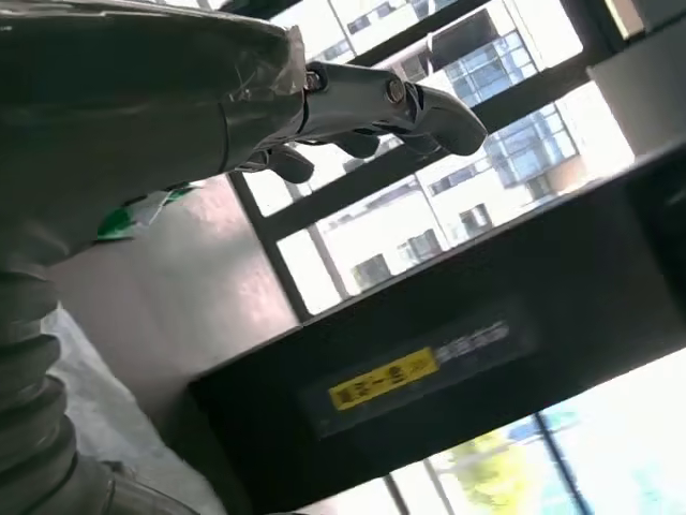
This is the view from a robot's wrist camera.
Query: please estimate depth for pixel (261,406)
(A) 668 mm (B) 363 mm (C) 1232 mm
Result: (B)
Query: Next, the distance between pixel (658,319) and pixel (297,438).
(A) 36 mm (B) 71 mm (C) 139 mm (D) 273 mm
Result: (D)
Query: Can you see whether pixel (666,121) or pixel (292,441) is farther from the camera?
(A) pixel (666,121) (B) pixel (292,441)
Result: (A)
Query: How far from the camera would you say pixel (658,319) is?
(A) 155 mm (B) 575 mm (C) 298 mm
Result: (C)
